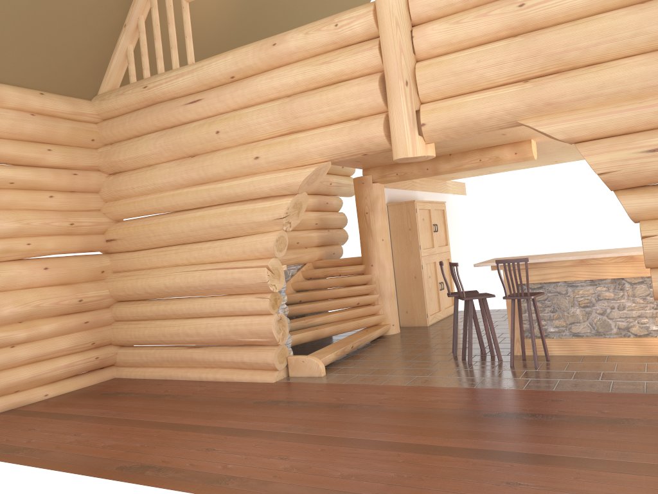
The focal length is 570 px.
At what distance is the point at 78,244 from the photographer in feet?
28.4

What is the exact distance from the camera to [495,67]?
5920 mm

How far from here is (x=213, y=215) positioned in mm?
7973

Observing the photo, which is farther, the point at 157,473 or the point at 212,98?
the point at 212,98

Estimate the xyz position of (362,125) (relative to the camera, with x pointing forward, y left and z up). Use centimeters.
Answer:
(670, -39, 143)

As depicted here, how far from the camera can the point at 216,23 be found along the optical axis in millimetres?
10081

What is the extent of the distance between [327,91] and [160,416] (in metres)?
4.26

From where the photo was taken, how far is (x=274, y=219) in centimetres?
749

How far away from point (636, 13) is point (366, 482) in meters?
4.77

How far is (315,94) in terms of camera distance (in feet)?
22.9

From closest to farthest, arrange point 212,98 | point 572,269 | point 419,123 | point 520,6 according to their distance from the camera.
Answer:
point 520,6 → point 419,123 → point 572,269 → point 212,98

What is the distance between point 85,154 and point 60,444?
4.70 m

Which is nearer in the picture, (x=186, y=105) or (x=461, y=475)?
(x=461, y=475)

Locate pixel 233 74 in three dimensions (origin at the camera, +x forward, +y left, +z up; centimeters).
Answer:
(772, 129, 233)

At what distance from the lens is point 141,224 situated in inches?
342

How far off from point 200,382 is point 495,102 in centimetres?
531

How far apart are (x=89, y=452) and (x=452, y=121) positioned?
16.2 feet

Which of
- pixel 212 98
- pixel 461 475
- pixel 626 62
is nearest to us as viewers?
pixel 461 475

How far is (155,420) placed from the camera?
6.24 metres

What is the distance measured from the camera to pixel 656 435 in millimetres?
4350

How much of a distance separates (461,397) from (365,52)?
4.02 meters

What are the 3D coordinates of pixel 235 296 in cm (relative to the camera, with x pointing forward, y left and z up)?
(788, 129, -68)

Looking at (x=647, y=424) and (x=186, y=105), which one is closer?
(x=647, y=424)
